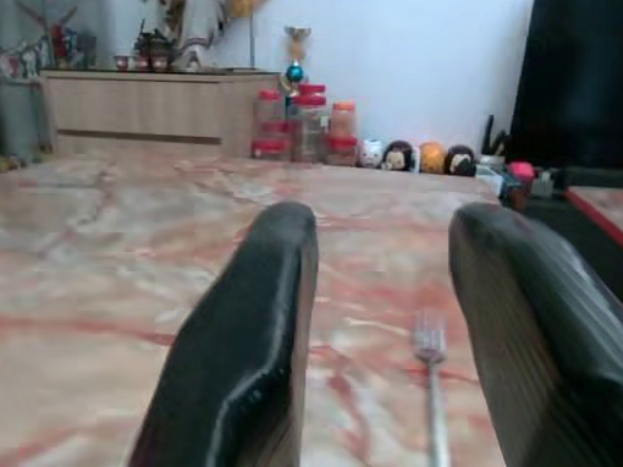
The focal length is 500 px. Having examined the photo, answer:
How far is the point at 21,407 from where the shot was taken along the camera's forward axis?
29.4cm

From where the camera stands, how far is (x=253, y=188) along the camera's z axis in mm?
829

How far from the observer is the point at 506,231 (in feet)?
0.257

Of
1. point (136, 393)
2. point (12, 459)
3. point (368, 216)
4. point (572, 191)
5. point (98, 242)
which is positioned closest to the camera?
point (12, 459)

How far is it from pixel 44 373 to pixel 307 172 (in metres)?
0.696

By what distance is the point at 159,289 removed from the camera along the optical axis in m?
0.454

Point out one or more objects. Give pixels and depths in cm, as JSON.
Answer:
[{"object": "silver fork", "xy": [431, 404], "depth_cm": 31.0}]

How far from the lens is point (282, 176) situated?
92.7cm

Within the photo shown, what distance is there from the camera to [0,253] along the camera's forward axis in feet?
1.704

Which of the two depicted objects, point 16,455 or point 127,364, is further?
point 127,364

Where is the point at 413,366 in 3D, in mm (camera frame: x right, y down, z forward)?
(72, 94, 349)

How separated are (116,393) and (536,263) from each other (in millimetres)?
302

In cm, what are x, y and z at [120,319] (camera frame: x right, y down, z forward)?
(-15.4, 6.9, 39.8)

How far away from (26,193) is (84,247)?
1.009 feet

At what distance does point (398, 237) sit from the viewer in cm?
62.1

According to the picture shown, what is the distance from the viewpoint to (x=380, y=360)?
35.6 cm

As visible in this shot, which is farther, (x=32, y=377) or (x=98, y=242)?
(x=98, y=242)

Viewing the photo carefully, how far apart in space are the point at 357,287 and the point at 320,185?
429 millimetres
